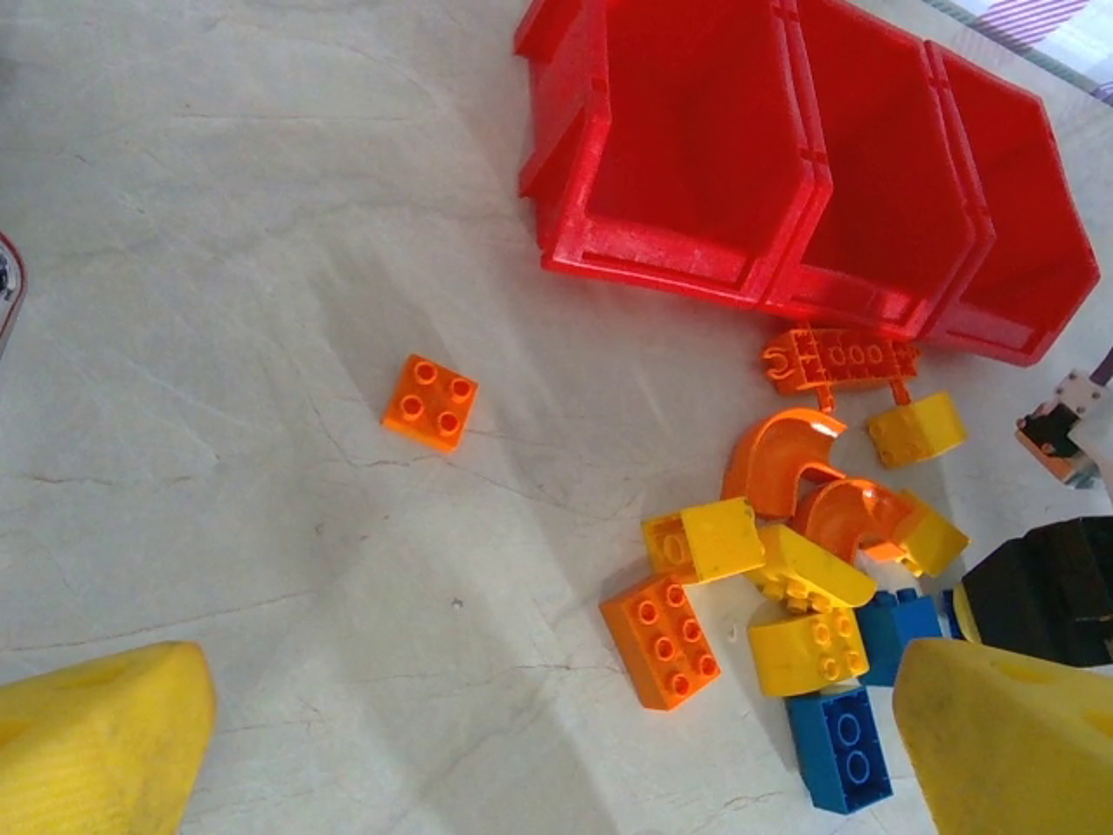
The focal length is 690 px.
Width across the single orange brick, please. 3.1 cm.
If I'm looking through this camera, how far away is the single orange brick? 27.8 cm.
